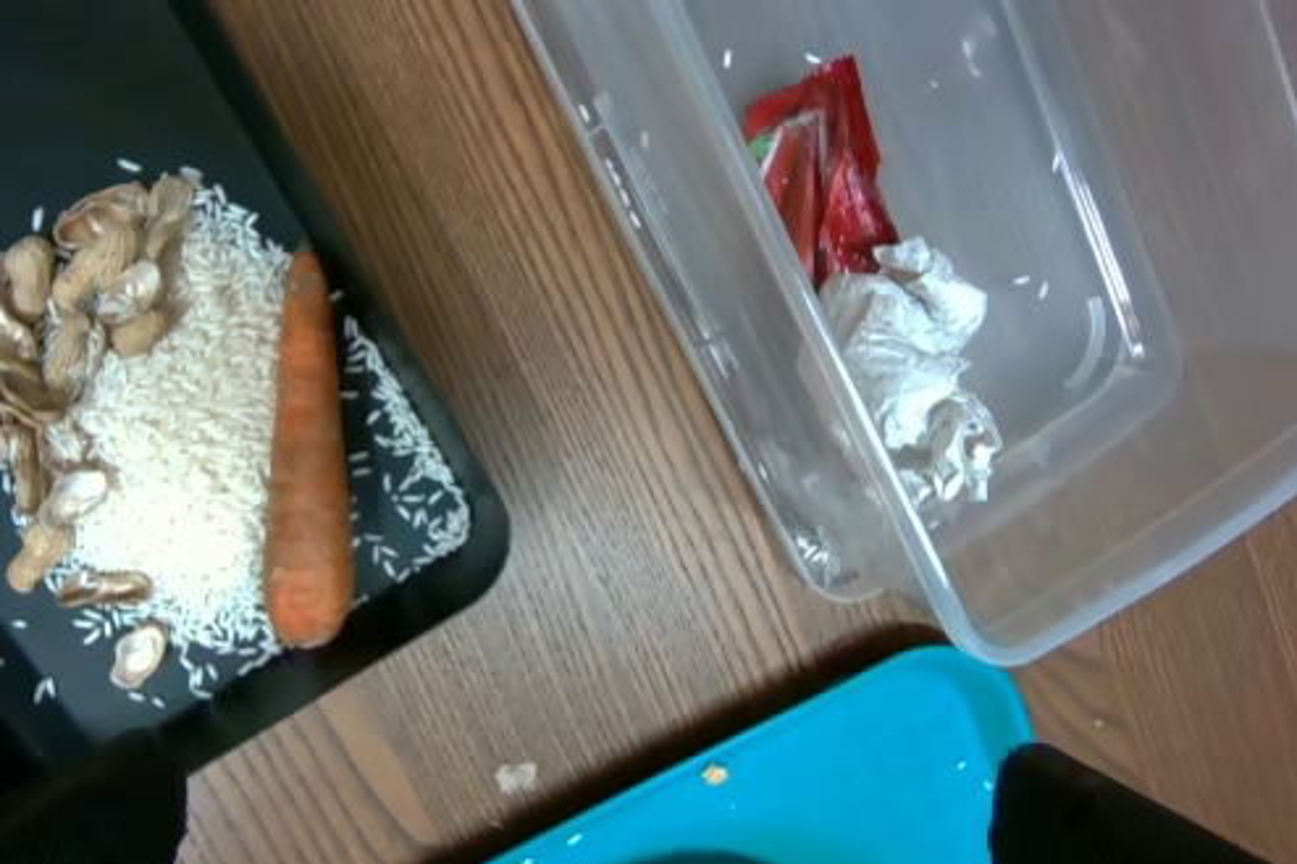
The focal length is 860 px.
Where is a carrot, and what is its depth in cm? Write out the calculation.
Pixel: (303, 447)
Edges: (308, 250), (308, 647)
Size in pixels = 647 - 250 = 397 px
True size: about 12.6 cm
Depth = focal length * true size / size in pixels = 860 * 12.6 / 397 = 27.3 cm
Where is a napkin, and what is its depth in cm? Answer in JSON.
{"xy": [917, 371], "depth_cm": 25.8}
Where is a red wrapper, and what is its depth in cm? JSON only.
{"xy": [823, 169], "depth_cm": 29.0}
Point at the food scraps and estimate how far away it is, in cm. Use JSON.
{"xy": [119, 424], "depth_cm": 26.7}
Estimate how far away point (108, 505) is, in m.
0.271
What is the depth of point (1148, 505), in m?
0.280
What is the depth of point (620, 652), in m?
0.325
